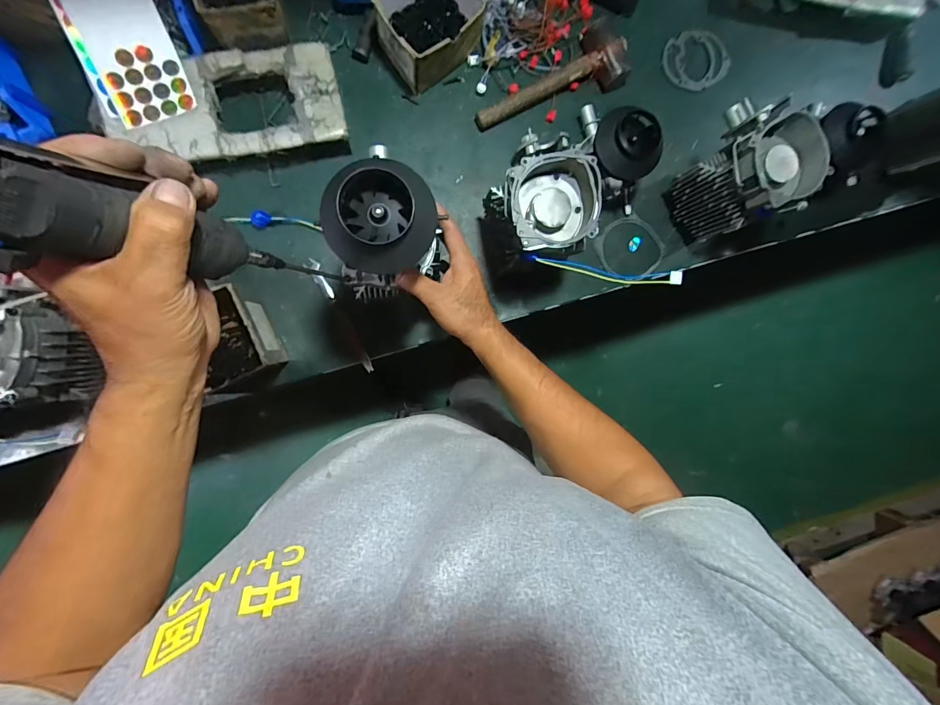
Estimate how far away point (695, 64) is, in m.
0.749
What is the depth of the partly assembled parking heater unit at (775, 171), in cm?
66.0
